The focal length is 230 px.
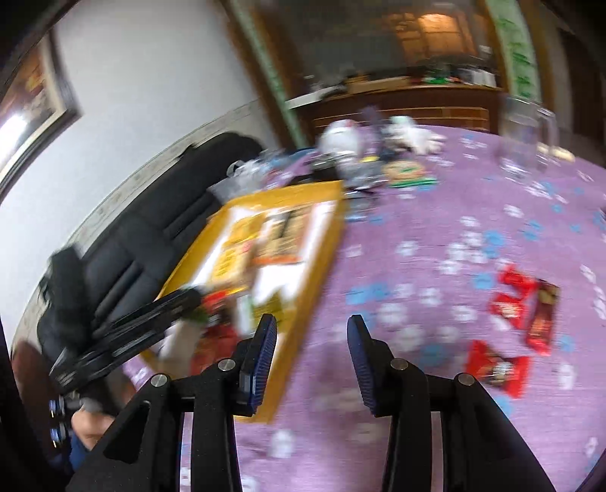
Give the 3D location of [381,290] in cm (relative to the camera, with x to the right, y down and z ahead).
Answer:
(7.2, 3.0, 22.3)

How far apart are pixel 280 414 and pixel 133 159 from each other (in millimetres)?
1462

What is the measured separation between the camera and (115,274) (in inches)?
32.11

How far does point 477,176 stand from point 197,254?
1.618 feet

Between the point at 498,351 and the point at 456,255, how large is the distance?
11.6cm

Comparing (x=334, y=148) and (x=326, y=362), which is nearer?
(x=326, y=362)

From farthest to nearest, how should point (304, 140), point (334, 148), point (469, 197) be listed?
point (304, 140) > point (334, 148) > point (469, 197)

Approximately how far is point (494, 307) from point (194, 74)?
187.0cm

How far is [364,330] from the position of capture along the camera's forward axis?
9.9cm

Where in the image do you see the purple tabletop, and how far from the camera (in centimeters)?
(417, 235), 26.0 centimeters

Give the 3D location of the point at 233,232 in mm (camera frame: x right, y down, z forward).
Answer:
(-117, -43, 349)

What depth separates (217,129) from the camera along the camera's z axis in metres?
1.349

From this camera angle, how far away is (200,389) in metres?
0.061

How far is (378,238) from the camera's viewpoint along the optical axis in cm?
27.8

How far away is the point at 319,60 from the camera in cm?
105.3

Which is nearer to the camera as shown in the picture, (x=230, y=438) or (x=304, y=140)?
(x=230, y=438)

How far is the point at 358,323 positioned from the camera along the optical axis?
0.341 ft

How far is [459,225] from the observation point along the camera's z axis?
0.246m
